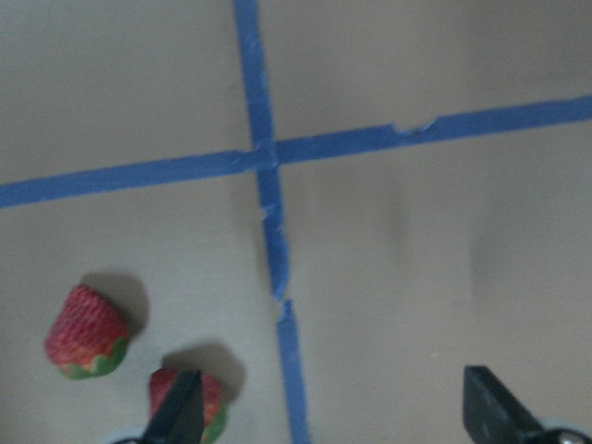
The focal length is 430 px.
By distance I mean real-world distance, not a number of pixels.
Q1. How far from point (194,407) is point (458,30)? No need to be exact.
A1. 17 cm

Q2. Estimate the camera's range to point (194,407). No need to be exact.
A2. 14 cm

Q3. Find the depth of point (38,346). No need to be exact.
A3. 20 cm

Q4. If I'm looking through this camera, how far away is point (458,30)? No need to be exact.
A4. 17 cm

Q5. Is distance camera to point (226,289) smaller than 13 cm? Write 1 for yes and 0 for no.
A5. 0

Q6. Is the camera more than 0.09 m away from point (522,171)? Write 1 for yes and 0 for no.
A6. 1

